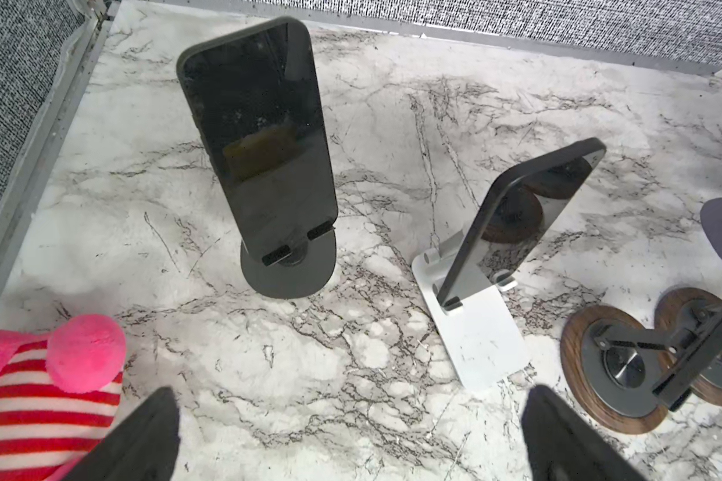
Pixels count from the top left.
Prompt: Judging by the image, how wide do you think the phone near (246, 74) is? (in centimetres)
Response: 7.1

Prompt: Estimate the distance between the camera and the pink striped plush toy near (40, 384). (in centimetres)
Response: 22.1

